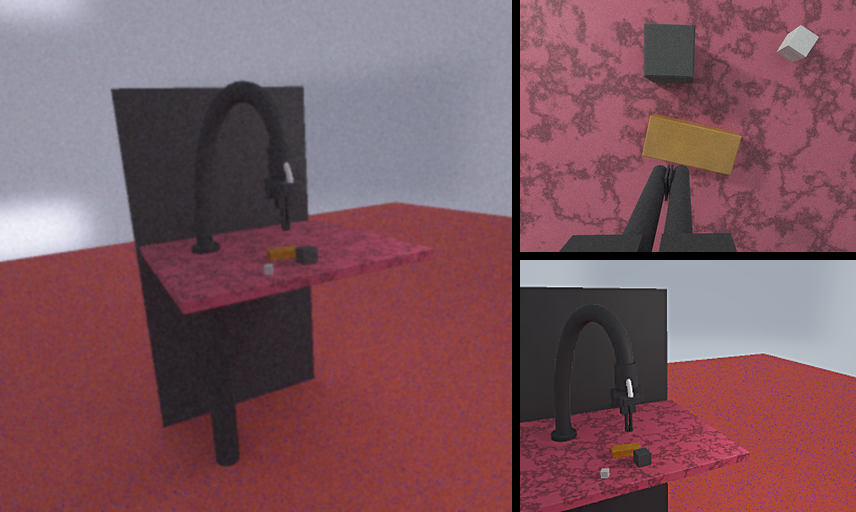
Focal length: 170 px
Q: Which one's nearer, the block located at (x=691, y=144) or the point at (x=658, y=38)? Use a full sentence.
A: Between the block located at (x=691, y=144) and the point at (x=658, y=38), the one closer to the camera is the point at (x=658, y=38).
Q: Which one's nearer, the point at (x=787, y=73) or the cube located at (x=797, y=44)? Use a full sentence.
A: Between the point at (x=787, y=73) and the cube located at (x=797, y=44), the one closer to the camera is the cube located at (x=797, y=44).
Q: Looking at this photo, what's the depth of the point at (x=834, y=184)? Use a full sentence.
A: Seen from the camera, the point at (x=834, y=184) lies at a depth of 196 mm.
Q: Camera distance of the point at (x=832, y=138)? Use a full sentence.
A: Seen from the camera, the point at (x=832, y=138) lies at a depth of 189 mm.
Q: Could you tell me how far apart the block located at (x=691, y=144) and the cube located at (x=797, y=44) really are? Use a full sentence.
A: A straight line from the block located at (x=691, y=144) to the cube located at (x=797, y=44) would be 138 mm long.
Q: The point at (x=685, y=84) — depth? Use a full sentence.
A: Measured from the camera, the point at (x=685, y=84) is 181 mm away.
Q: Using depth, how far is the point at (x=834, y=184) from the point at (x=658, y=38)? Use a full sentence.
A: The direct distance between the point at (x=834, y=184) and the point at (x=658, y=38) works out to 249 mm.
